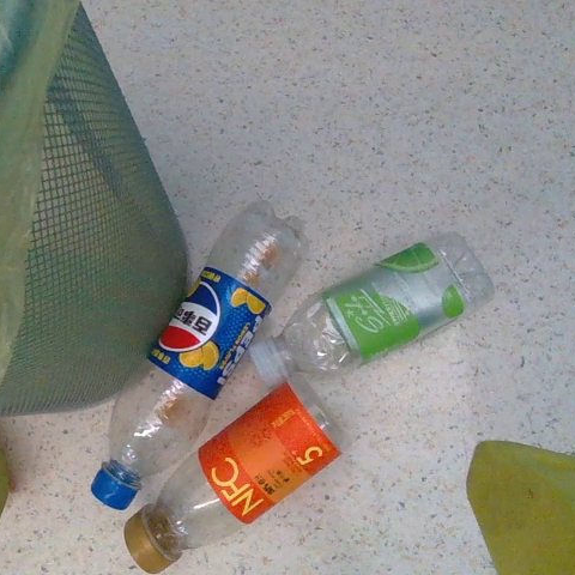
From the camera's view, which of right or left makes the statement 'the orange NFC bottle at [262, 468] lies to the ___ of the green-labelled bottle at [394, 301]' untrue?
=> right
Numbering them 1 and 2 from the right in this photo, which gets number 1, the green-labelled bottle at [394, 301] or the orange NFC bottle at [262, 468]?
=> the green-labelled bottle
